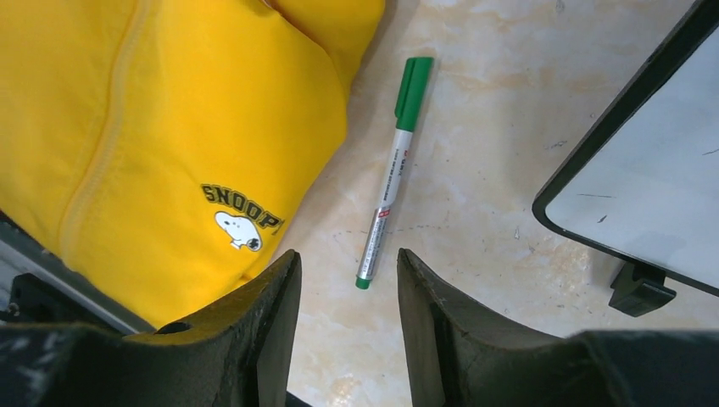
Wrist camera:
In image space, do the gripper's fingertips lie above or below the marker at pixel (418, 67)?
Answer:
Below.
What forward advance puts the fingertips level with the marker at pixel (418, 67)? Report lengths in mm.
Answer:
Approximately 105 millimeters.
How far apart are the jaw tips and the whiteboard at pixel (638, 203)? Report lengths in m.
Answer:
Approximately 0.108 meters.
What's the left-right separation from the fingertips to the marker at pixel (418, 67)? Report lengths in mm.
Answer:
36 millimeters right.
